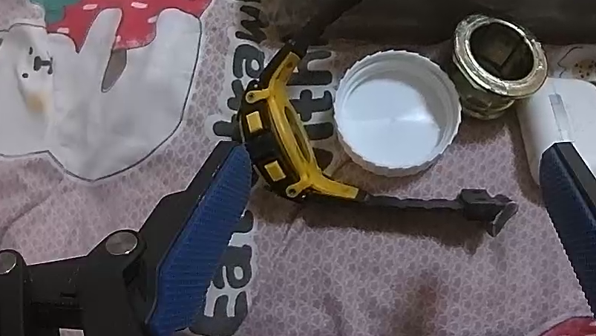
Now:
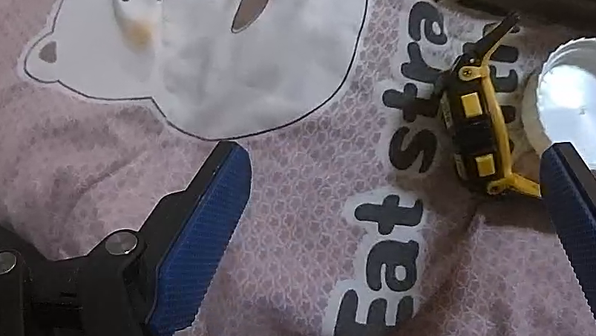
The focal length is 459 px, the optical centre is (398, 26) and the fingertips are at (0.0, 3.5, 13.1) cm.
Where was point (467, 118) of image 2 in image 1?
[251, 133]
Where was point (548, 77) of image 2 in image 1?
[356, 92]
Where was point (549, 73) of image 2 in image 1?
[357, 89]
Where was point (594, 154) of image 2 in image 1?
[411, 155]
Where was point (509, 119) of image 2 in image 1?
[324, 133]
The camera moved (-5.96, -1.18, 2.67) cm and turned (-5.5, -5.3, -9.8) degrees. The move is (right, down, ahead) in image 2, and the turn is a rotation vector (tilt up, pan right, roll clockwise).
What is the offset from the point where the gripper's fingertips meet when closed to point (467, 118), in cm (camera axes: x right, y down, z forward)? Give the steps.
Match in image 1: (251, 133)
Lens distortion: small
With the camera's turn undone = (251, 133) rotated by (5.5, 5.3, 9.8) degrees = (287, 64)
Parallax in x = 287 - 467 = -180 px
Pixels from centre = 287 - 398 = -111 px
Depth = (focal length * move right - pixels from centre * move ahead) / parallax = (459 * (-5.96) - (-111) * 2.67) / (-180) = (-2735.64 - (-296.37)) / (-180) = -2439.27 / (-180) = 13.6 cm
Right of the camera = (x - centre x) * depth / focal length = (467 - 398) * 13.6 / 459 = 2.0 cm
Down from the camera = (y - centre y) * depth / focal length = (118 - 26) * 13.6 / 459 = 2.7 cm
Offset = (right, down, depth) - fingertips = (2.0, 2.7, 13.6) - (0.0, 3.5, 13.1) = (2.0, -0.8, 0.5) cm
Between the fingers? maybe
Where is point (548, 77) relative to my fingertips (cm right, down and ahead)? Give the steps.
Match in image 1: (356, 92)
Lens distortion: small
With the camera's turn undone = (356, 92) rotated by (5.5, 5.3, 9.8) degrees = (392, 43)
Parallax in x = 392 - 548 = -156 px
Pixels from centre = 392 - 398 = -6 px
Depth = (focal length * move right - pixels from centre * move ahead) / parallax = (459 * (-5.96) - (-6) * 2.67) / (-156) = (-2735.64 - (-16.02)) / (-156) = -2719.62 / (-156) = 17.4 cm
Right of the camera ≈ 5.9 cm
Down from the camera ≈ 2.0 cm
Offset = (right, down, depth) - fingertips = (5.9, 2.0, 17.4) - (0.0, 3.5, 13.1) = (5.9, -1.5, 4.3) cm
Between the fingers? no
